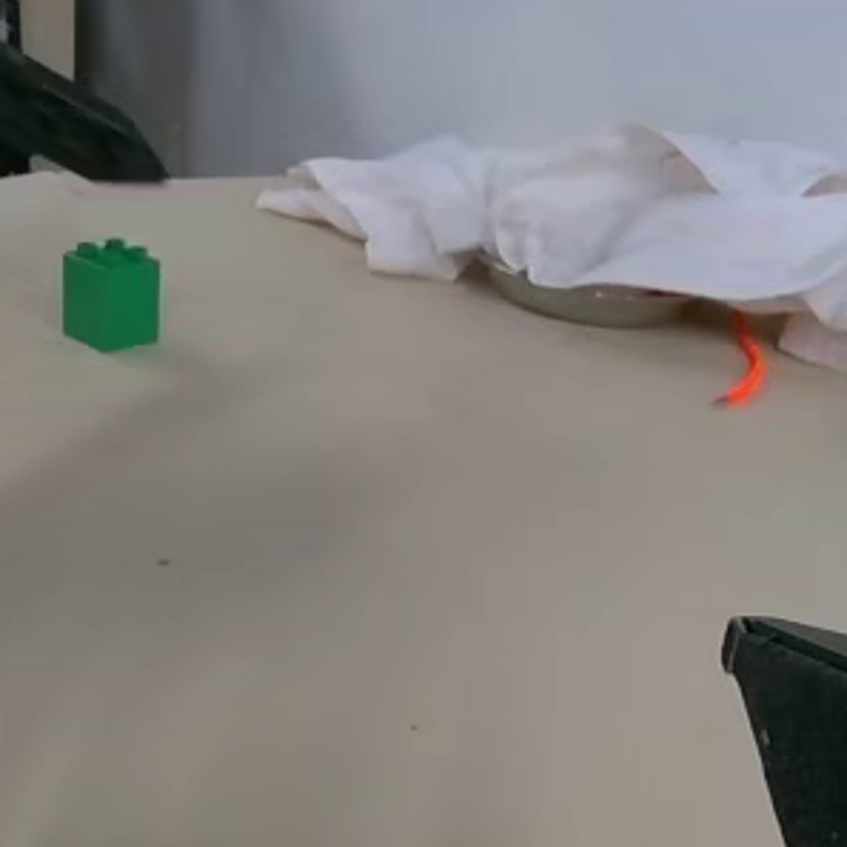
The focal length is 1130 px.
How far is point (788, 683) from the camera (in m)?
0.094
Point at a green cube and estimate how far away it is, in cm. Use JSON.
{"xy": [109, 280], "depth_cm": 49.3}
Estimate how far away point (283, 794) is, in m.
0.254
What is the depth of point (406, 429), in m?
0.461
